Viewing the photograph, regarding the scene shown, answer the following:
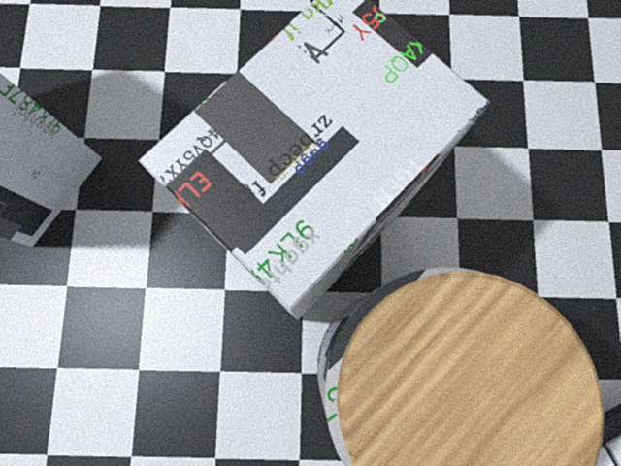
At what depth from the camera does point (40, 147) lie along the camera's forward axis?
0.258 metres

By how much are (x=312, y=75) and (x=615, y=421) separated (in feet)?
0.849

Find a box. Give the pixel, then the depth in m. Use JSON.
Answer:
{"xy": [315, 146], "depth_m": 0.152}

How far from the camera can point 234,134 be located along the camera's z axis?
0.153 metres

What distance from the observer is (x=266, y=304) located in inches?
11.72

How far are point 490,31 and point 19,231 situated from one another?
32.8 cm

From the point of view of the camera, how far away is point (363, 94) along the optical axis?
0.512ft

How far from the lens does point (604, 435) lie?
10.70 inches

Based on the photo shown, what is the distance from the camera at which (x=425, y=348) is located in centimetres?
15.0

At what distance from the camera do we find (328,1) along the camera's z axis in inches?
6.39

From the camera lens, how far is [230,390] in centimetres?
28.8

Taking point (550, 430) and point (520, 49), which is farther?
point (520, 49)

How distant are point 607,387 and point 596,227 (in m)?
0.098

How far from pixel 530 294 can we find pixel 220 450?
0.673ft

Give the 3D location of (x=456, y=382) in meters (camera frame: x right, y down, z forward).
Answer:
(0.044, 0.045, 0.148)

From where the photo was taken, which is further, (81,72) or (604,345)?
(81,72)

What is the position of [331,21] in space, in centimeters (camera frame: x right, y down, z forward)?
(0.7, -7.0, 16.1)

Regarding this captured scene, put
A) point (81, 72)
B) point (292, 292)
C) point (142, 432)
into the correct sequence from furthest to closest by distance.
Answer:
point (81, 72) → point (142, 432) → point (292, 292)
